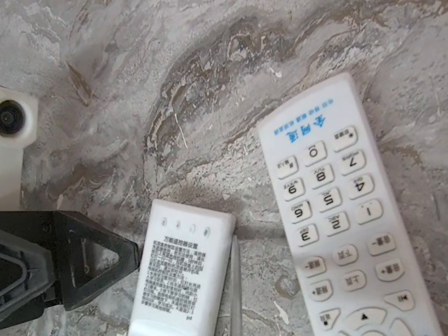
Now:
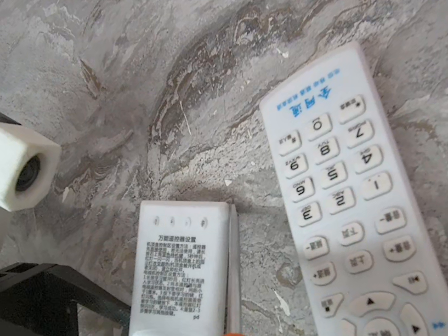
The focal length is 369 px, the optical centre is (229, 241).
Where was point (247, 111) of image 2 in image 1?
[242, 128]
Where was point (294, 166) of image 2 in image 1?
[292, 190]
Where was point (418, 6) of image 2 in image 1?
[404, 36]
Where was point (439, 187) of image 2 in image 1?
[423, 209]
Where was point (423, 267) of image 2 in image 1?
[411, 286]
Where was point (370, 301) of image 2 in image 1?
[364, 316]
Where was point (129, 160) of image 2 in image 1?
[124, 170]
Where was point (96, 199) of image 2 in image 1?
[92, 207]
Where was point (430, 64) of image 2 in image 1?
[415, 93]
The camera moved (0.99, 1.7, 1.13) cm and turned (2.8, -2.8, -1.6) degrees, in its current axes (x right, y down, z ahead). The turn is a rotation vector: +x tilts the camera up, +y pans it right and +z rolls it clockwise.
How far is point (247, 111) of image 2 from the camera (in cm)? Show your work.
In image 1: (242, 128)
Lens distortion: small, but non-square pixels can throw off triangulation
Depth by eye: about 20.6 cm
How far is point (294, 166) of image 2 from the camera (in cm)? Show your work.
In image 1: (292, 190)
Lens distortion: small
Without the rotation = (292, 190) rotated by (-2.8, 2.8, 1.6) degrees = (311, 210)
Parallax in y = 210 - 166 = 44 px
Pixels from centre = 210 - 241 = -31 px
Depth = (focal length * move down - pixels from centre * move ahead) / parallax = (369 * 1.7 - (-31) * 1.13) / 44 = (627.3 - (-35.03)) / 44 = 662.33 / 44 = 15.1 cm
